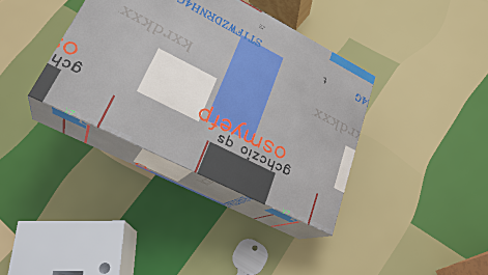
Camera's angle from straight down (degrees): 23
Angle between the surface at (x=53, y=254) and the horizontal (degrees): 0
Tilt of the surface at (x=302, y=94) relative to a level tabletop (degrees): 23
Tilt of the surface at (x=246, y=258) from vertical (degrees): 90
